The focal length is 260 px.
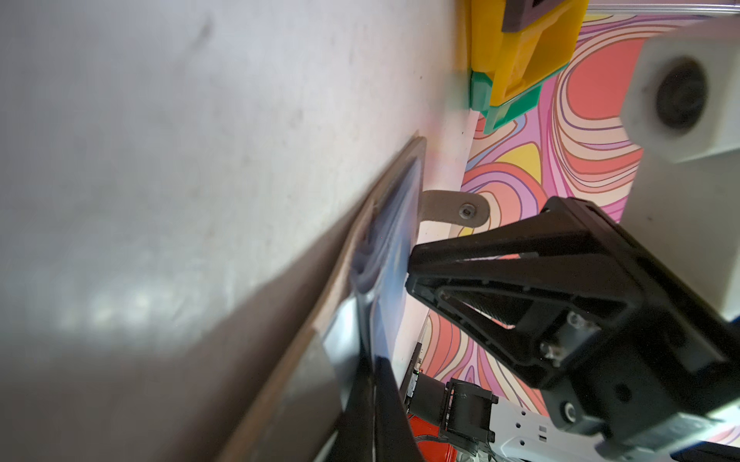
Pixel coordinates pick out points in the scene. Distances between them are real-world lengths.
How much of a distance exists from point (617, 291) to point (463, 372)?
75.1 cm

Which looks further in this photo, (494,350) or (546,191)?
(546,191)

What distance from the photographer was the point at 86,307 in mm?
25

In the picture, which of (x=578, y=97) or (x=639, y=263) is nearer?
(x=639, y=263)

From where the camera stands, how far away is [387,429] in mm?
62

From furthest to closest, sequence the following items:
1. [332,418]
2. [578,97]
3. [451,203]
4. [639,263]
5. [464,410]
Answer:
[578,97] > [464,410] > [451,203] > [639,263] > [332,418]

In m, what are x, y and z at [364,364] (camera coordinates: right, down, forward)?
(-0.003, 0.043, 0.086)

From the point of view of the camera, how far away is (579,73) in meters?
0.594

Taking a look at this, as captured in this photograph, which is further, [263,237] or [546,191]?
[546,191]

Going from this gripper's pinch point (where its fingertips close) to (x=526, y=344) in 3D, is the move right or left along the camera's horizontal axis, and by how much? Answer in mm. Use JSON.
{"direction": "right", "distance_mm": 75}

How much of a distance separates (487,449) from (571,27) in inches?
18.95

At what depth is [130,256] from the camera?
27 mm

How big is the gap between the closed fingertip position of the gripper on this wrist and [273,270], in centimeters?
6.5

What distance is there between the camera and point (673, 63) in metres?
0.081

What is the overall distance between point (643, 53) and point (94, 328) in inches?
5.72

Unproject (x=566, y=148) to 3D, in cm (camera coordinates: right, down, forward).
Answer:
(46.0, -17.6, 61.2)

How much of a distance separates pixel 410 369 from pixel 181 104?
497mm

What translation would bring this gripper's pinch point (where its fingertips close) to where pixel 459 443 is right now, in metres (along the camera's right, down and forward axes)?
(0.129, 0.247, 0.285)

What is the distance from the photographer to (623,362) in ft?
0.330

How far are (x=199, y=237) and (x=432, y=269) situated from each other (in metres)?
0.098

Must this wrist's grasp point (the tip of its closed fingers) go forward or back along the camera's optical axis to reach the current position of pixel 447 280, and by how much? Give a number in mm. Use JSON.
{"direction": "forward", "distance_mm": 26}

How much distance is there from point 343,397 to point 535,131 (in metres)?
0.740

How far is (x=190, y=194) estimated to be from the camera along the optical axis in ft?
0.101

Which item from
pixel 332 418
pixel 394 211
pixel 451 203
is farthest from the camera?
pixel 451 203

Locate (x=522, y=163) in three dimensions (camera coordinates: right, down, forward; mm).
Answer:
(374, -151, 646)

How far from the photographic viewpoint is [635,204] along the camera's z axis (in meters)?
0.117

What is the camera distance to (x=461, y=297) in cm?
13.5
